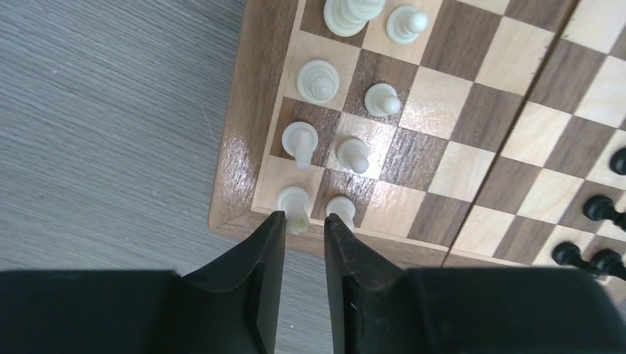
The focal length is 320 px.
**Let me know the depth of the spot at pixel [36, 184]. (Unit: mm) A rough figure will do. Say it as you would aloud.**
one hundred eighty-seven millimetres

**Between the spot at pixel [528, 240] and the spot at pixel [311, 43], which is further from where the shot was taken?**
the spot at pixel [528, 240]

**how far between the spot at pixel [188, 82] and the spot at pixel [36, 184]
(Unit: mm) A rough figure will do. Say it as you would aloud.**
one hundred twelve millimetres

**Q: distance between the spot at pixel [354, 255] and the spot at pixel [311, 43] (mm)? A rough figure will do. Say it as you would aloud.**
one hundred two millimetres

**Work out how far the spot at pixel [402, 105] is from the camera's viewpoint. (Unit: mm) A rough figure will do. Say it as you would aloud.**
one hundred sixty millimetres

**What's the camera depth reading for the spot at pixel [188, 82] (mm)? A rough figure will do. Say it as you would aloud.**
one hundred seventy-three millimetres

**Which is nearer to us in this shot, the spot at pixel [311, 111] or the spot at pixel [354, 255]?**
the spot at pixel [354, 255]

